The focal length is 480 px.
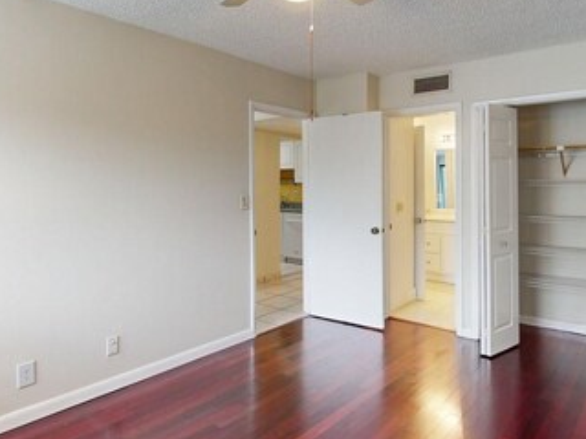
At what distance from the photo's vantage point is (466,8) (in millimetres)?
2776

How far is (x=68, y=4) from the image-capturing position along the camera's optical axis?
111 inches

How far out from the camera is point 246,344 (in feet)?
13.3

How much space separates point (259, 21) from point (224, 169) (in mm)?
1236

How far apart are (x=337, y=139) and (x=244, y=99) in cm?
102

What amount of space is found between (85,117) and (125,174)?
1.43ft

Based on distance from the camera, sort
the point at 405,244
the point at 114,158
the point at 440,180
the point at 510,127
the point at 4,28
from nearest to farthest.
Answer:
the point at 4,28, the point at 114,158, the point at 510,127, the point at 405,244, the point at 440,180

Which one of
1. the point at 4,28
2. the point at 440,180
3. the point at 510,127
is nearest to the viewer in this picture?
the point at 4,28

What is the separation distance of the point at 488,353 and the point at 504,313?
0.37m

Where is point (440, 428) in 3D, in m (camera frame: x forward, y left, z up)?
(2.66, -0.80, -1.12)

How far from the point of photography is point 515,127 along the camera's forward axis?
380 cm

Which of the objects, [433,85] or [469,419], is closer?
[469,419]

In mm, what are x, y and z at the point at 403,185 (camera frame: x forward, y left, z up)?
(4934, -1155, 362)

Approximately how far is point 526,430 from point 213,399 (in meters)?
1.80

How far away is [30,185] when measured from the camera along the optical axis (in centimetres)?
277

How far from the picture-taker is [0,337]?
2715mm

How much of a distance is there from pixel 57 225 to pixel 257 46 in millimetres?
1897

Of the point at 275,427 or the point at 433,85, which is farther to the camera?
the point at 433,85

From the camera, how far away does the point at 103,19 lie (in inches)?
119

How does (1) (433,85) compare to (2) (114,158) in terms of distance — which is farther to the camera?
(1) (433,85)

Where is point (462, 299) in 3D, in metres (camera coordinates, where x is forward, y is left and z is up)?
(4.16, -1.47, -0.68)

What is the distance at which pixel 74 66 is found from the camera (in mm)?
2907

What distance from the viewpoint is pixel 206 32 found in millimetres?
3300
